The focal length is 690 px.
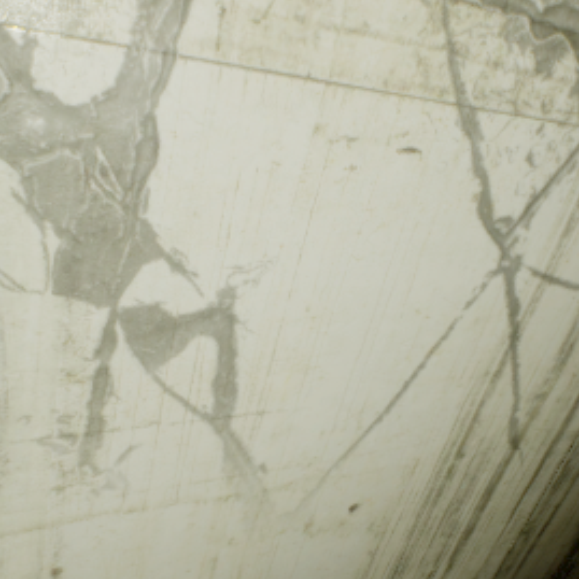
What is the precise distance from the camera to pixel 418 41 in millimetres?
2142

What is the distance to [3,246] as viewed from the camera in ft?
6.01

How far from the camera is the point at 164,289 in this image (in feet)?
6.97

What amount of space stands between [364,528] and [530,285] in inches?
56.3

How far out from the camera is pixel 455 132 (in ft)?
7.80

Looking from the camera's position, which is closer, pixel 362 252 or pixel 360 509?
pixel 362 252

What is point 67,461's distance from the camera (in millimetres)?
2261

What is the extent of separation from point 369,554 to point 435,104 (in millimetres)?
2329

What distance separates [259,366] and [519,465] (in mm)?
2062

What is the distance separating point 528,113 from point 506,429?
1.71 meters

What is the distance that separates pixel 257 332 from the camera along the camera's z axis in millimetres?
2386

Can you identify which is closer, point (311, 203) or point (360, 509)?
point (311, 203)

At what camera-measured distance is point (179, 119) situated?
190 centimetres

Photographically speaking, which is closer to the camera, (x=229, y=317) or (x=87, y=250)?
(x=87, y=250)

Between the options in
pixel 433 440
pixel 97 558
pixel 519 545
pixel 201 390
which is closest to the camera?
pixel 201 390

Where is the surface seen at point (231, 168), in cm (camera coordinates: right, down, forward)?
(-17, -33, 204)

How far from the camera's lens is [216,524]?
279 centimetres

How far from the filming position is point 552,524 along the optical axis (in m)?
4.42

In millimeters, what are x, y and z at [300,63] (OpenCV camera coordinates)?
(30, -602, 1994)

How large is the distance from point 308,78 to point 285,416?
4.12 ft

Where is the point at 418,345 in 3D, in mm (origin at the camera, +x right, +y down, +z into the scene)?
(533, 246, 2835)

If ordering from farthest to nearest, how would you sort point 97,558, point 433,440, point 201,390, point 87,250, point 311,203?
point 433,440 → point 97,558 → point 201,390 → point 311,203 → point 87,250

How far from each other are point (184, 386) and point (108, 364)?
0.97ft
